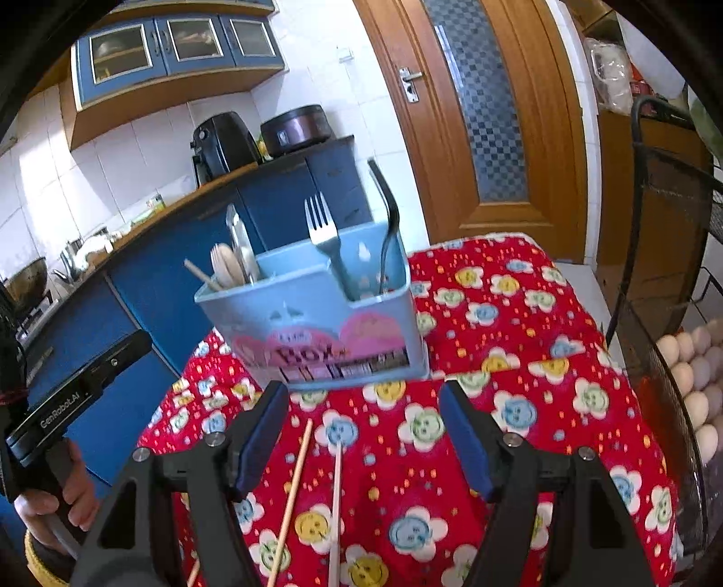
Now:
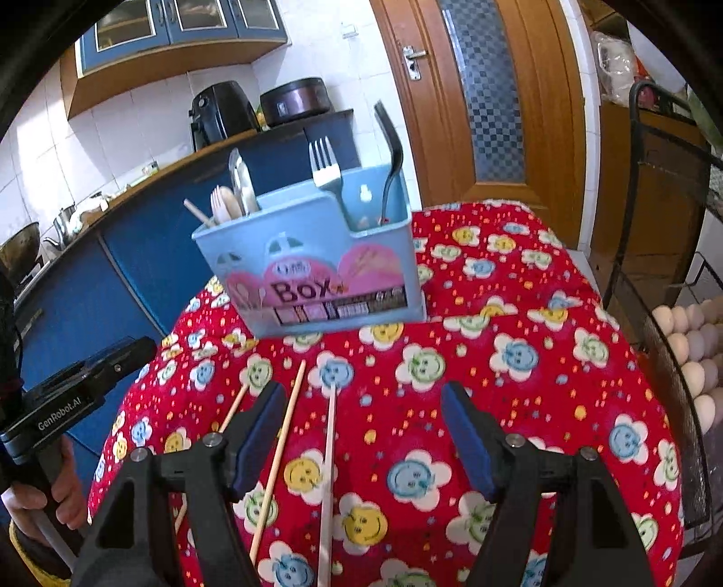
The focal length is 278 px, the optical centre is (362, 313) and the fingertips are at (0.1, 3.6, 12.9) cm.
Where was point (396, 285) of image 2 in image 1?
[396, 347]
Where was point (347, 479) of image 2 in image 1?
[353, 532]
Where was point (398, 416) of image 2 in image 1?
[400, 474]
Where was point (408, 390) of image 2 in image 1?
[409, 450]
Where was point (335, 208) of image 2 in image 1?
[332, 281]
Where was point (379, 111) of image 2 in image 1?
[373, 169]
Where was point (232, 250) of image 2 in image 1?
[235, 316]
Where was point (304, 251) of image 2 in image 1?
[305, 320]
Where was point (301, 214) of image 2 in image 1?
[299, 287]
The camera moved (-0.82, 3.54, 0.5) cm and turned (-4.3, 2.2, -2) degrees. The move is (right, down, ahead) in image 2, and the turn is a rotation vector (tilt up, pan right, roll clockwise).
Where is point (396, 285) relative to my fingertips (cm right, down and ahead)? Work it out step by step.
In image 1: (396, 347)
Lens distortion: small
Corrected for the turn = (396, 347) rotated by (4.3, -2.2, 2) degrees = (384, 327)
Disparity in y = 327 - 285 = 42 px
Pixels from centre = 327 - 313 = 14 px
Depth = (focal length * move down - pixels from centre * move ahead) / disparity = (278 * 3.54 - 14 * 0.5) / 42 = (984.12 - 7) / 42 = 977.12 / 42 = 23.3 cm
Right of the camera = (x - centre x) * depth / focal length = (396 - 362) * 23.3 / 278 = 2.8 cm
Down from the camera = (y - centre y) * depth / focal length = (285 - 313) * 23.3 / 278 = -2.3 cm
Offset = (right, down, depth) - fingertips = (2.8, -2.3, 23.3) - (0.1, 3.6, 12.9) = (2.7, -5.9, 10.4) cm
Would closing now pinch that exact spot? no
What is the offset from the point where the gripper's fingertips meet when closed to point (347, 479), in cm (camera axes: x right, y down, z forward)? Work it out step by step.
In image 1: (353, 532)
Lens distortion: too large to triangulate
Estimated depth ≈ 15.9 cm
Right of the camera ≈ -1.0 cm
Down from the camera ≈ 10.9 cm
Offset = (right, down, depth) - fingertips = (-1.0, 10.9, 15.9) - (0.1, 3.6, 12.9) = (-1.1, 7.3, 3.0) cm
Would closing now pinch that exact spot? no
